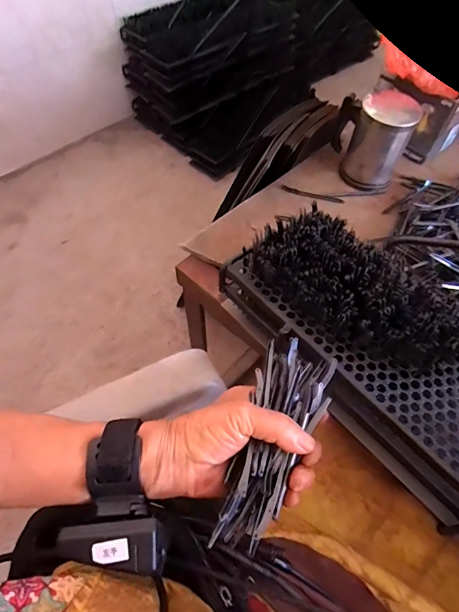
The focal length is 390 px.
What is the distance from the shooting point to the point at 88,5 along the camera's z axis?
1.17 metres

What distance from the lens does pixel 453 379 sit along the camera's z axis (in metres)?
0.34

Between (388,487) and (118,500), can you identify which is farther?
(388,487)

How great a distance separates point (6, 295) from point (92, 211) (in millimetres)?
373

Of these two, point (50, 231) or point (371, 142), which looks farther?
point (50, 231)

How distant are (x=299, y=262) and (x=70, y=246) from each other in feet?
3.38

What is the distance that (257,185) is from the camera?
592 mm

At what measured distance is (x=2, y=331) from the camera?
103.6 centimetres

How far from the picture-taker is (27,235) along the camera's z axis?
120.9 centimetres

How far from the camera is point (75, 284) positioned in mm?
1140

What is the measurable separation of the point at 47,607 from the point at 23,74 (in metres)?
1.40

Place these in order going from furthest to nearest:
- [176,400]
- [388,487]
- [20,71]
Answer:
[20,71]
[388,487]
[176,400]

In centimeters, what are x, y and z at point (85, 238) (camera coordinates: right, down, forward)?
(-45.2, -21.3, 122.7)

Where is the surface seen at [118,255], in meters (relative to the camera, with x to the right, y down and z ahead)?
(-0.342, -0.156, 1.197)

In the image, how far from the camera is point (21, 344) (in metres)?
1.02

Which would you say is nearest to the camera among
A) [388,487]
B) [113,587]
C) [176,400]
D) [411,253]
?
[113,587]

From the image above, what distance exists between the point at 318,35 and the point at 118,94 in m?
0.80

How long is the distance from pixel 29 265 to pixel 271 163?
2.955 ft

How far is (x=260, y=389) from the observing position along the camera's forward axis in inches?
11.91

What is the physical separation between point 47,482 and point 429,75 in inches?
25.60

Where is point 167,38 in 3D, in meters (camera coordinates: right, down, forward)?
(-0.193, -0.835, 1.216)

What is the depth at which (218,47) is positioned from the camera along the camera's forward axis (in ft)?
3.96

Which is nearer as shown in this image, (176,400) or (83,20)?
(176,400)
